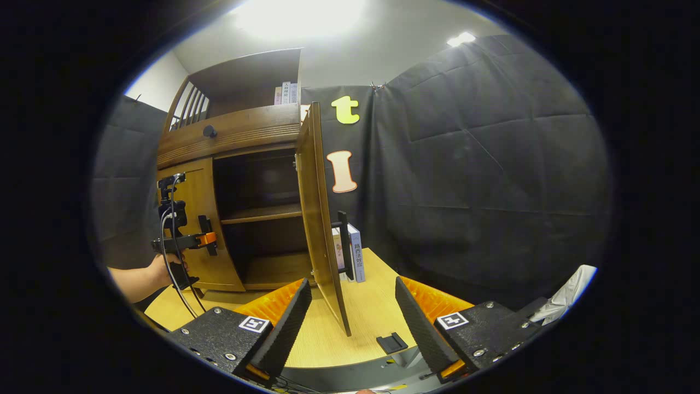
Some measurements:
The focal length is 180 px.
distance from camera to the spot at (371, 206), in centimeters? I'd estimate 123.1 cm.
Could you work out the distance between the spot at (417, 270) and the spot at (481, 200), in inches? ~19.6 in
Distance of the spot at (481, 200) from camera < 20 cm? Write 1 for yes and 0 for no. 0
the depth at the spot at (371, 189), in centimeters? The depth is 121.9 cm.
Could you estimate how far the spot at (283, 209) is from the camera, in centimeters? That's 57.9 cm.
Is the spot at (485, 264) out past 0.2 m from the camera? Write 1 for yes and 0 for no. 1
